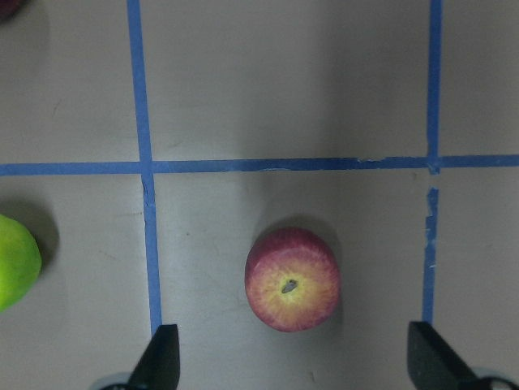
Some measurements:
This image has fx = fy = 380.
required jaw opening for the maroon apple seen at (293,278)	0.065 m
